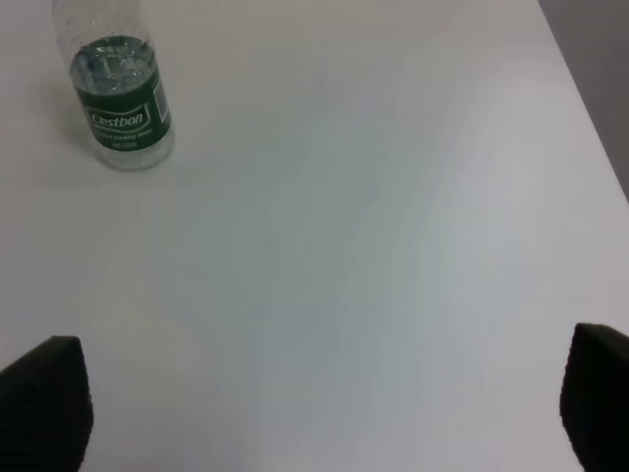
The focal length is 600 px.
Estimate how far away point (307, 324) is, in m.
0.377
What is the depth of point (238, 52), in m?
0.532
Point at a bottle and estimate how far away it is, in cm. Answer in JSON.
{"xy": [119, 93], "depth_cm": 37.9}
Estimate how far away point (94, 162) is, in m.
0.437
